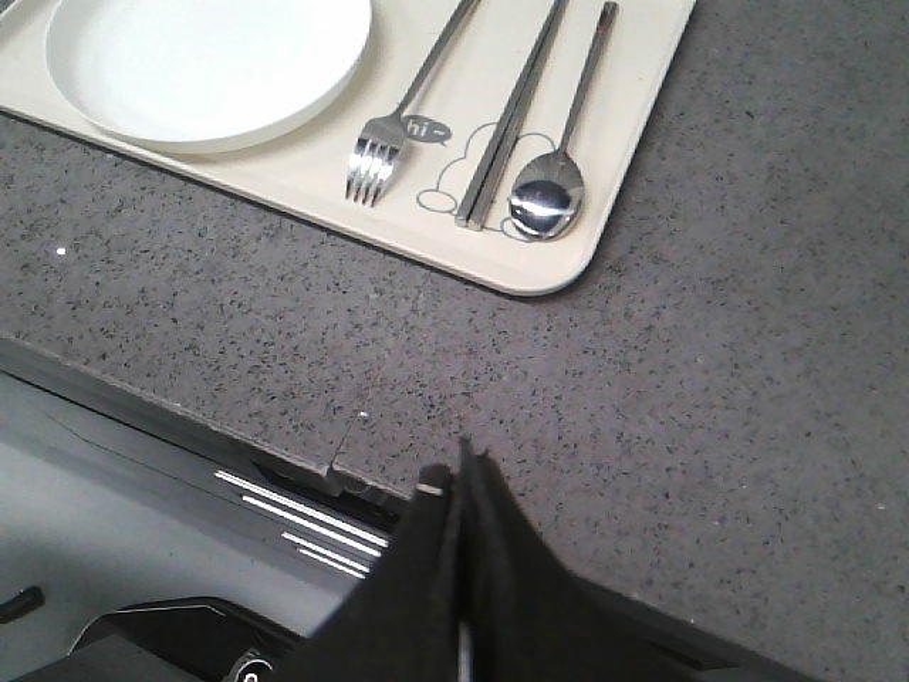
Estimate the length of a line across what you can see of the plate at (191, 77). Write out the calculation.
Actual span ≈ 16.8 cm
Edge pixels: (51, 76), (350, 76)
Apparent span = 350 − 51 = 299 px
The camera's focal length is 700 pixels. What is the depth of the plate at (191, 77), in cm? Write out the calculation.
Distance from the camera = focal length × actual span ÷ apparent span = 700 × 16.8 ÷ 299 = 39.3 cm
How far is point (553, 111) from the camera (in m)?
0.396
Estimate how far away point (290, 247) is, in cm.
35.6
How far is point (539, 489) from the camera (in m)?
0.297
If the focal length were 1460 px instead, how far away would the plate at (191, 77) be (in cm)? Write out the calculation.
Distance from the camera = focal length × actual span ÷ apparent span = 1460 × 16.8 ÷ 299 = 82.0 cm
